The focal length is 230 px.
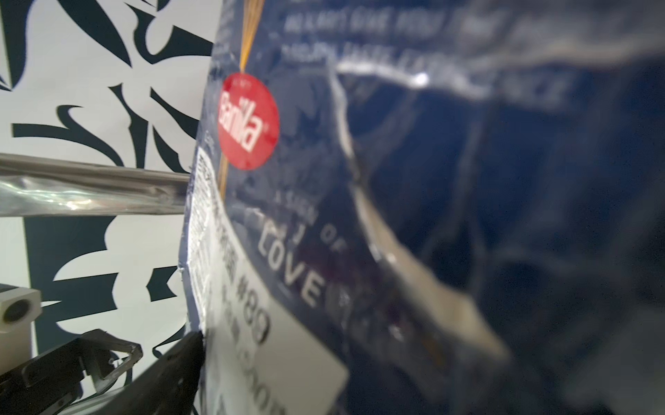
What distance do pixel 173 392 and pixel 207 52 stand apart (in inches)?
20.71

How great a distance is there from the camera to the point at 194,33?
420mm

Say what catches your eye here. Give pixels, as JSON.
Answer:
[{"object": "wide blue Barilla pack", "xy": [395, 180]}]

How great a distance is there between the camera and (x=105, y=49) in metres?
0.364

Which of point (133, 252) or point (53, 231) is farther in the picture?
point (133, 252)

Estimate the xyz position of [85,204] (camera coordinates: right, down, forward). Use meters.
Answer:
(-0.122, -0.002, 0.120)

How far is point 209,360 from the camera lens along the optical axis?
85 millimetres

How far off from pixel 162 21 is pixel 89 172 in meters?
0.412

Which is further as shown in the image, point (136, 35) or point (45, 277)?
point (45, 277)

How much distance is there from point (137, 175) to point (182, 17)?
41.7 centimetres

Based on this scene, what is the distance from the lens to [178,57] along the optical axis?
0.423 m

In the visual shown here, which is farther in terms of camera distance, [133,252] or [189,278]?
[133,252]

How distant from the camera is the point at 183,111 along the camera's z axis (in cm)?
46.3

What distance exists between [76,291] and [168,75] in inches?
17.91

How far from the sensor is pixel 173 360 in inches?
3.01

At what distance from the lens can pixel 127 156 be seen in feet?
1.448

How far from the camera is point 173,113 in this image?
1.489ft

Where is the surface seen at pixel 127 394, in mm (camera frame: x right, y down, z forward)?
(-53, 47, 63)
